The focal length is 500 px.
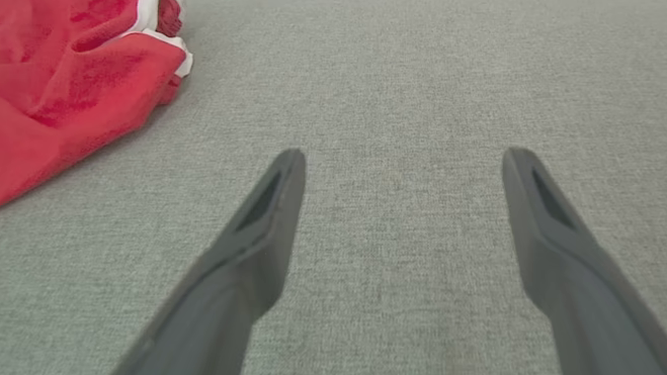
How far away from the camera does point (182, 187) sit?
24.9cm

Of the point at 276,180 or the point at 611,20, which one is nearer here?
the point at 276,180

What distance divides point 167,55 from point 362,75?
0.112 m

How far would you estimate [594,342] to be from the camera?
6.6 cm

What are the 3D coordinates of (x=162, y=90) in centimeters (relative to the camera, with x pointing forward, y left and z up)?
(28.8, 9.5, 5.5)

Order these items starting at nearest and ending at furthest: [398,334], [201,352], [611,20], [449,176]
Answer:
[201,352] → [398,334] → [449,176] → [611,20]

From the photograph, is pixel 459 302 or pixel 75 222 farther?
pixel 75 222

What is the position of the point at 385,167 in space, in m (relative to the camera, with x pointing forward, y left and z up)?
(0.238, -0.025, 0.010)

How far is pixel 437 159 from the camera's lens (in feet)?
0.778

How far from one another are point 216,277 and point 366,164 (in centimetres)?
16.6

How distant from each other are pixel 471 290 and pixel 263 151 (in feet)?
0.416

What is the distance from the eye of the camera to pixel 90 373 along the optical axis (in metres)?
0.193

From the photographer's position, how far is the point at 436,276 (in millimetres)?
195

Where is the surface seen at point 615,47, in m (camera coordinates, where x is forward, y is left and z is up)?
(0.296, -0.184, 0.092)

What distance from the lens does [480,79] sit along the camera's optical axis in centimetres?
28.0

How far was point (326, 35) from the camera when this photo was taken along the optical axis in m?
0.350

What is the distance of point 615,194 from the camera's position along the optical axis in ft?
0.682

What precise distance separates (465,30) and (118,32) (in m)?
0.220

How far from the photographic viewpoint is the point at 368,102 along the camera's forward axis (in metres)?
0.276

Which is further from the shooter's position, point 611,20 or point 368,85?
point 611,20

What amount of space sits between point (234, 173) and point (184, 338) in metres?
0.181

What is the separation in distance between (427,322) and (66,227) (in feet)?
0.555

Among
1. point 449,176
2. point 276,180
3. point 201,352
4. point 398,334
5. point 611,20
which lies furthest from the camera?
point 611,20
